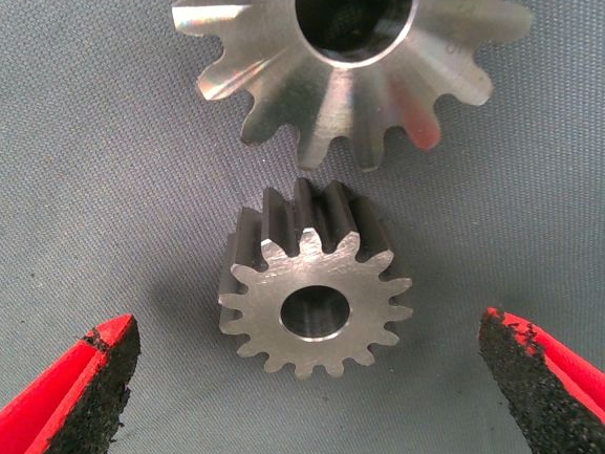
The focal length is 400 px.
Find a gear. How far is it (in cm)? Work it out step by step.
Pixel: (294, 316)
Edge pixels: (221, 281), (380, 276)
Size in pixels = √((380 − 221)² + (281 − 276)²) = 159 px
Physical size ≈ 3.4 cm
Depth = focal length × physical size / size in pixels = 400 × 3.4 / 159 = 8.6 cm
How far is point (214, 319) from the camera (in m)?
0.12
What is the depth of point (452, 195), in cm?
10.2
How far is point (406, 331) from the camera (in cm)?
12.4
